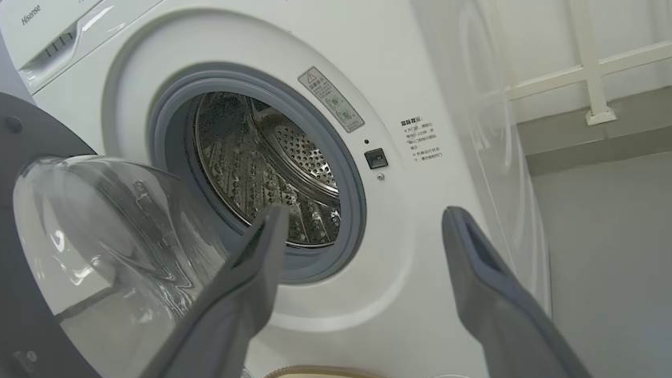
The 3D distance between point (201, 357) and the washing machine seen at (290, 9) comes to 14 inches.
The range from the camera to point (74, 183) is 14 inches.
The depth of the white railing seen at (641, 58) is 38 inches.
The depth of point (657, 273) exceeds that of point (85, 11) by 8 inches.
